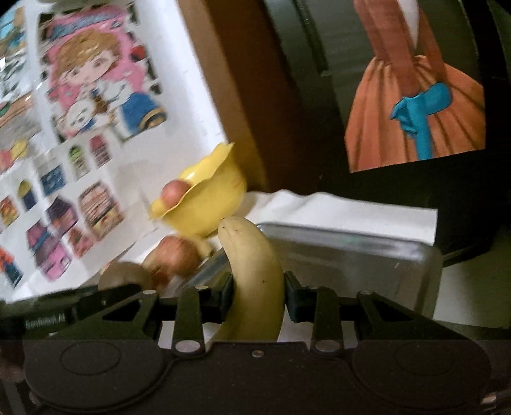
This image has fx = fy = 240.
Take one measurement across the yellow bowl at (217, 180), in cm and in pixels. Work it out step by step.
Physical span ~ 15.7 cm
Opposite edges: (171, 226), (237, 165)
Span in the image = sqrt((237 - 171)**2 + (226 - 165)**2) = 90 px
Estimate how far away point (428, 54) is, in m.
0.449
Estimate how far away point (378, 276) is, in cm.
23.3
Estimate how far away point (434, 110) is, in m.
0.538
